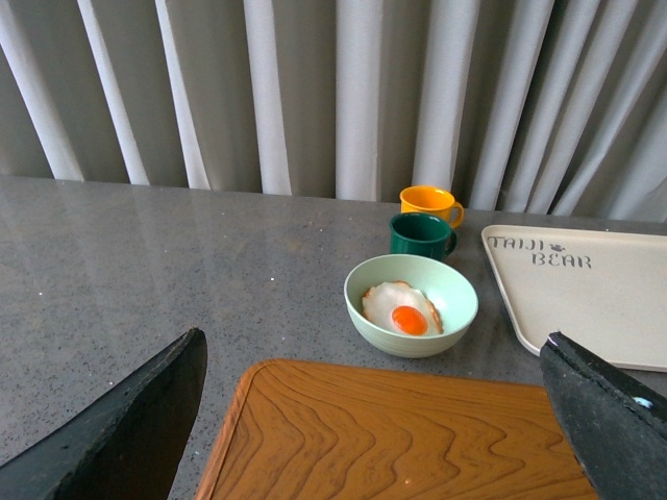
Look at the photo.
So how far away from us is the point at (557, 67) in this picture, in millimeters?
550 mm
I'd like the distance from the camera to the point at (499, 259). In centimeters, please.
56.5 cm
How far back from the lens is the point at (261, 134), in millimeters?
672 mm
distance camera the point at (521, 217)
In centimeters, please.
68.2 cm
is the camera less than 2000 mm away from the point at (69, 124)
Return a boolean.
True
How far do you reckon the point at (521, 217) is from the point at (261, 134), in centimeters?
44.7 cm
